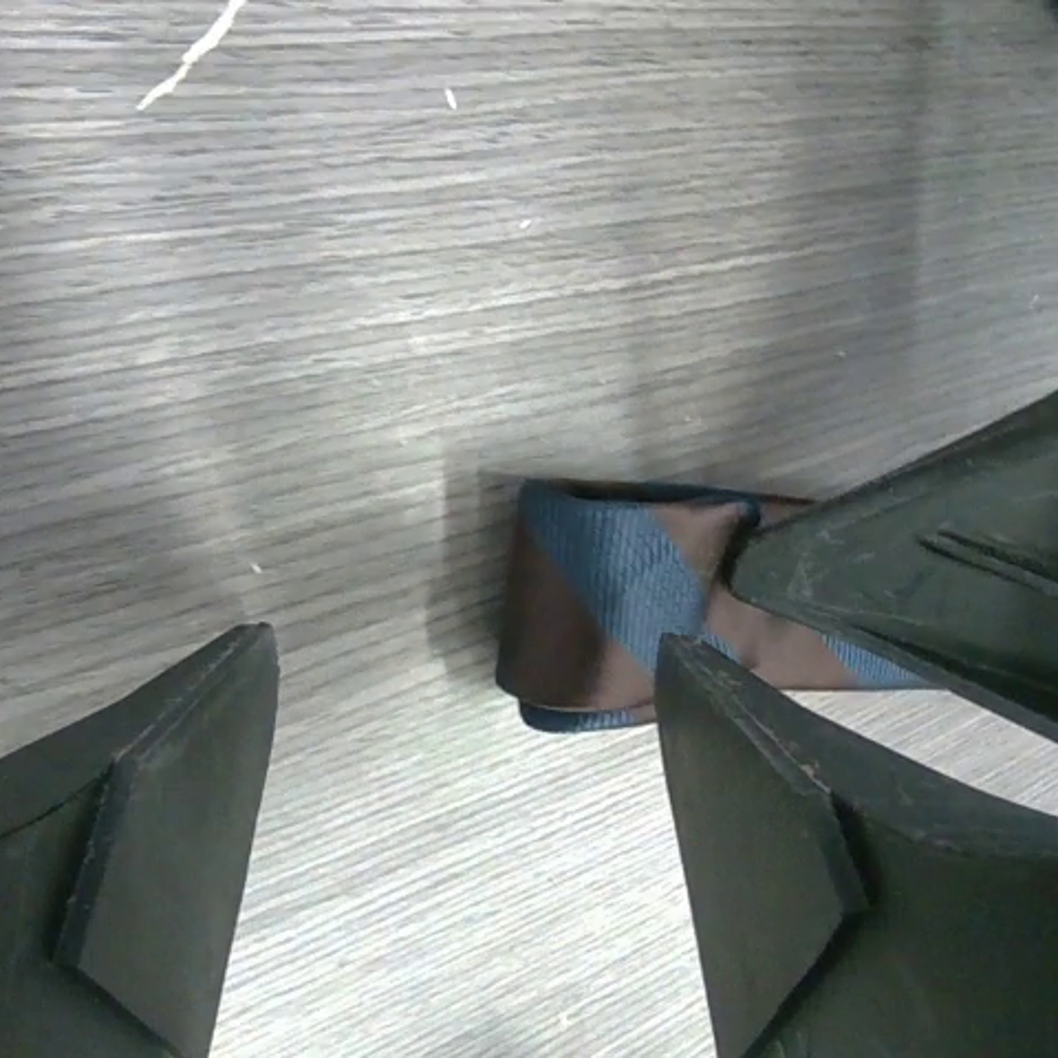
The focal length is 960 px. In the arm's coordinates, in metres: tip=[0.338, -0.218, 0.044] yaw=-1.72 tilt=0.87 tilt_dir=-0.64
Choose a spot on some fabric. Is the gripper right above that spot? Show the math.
Fabric: at (624, 549)
Where the gripper would land: (387, 615)
Offset right in the image ≈ 0.030 m
Offset up in the image ≈ 0.013 m
Image right, in the arm's axes = (cos(yaw), sin(yaw)) = (cos(-1.72), sin(-1.72)) = (-0.149, -0.989)
Image up, in the arm's axes = (-sin(yaw), cos(yaw)) = (0.989, -0.149)
Move = offset right × image right + offset up × image up = 0.030 × (-0.149, -0.989) + 0.013 × (0.989, -0.149) = (0.008, -0.032) m
New position = tip + move = (0.338, -0.218) + (0.008, -0.032) = (0.346, -0.250) m
Distance to move = √(0.008² + (-0.032)²) = 0.033 m
Lined up (within 0.02 m)? 0.033 ≥ 0.02, so no
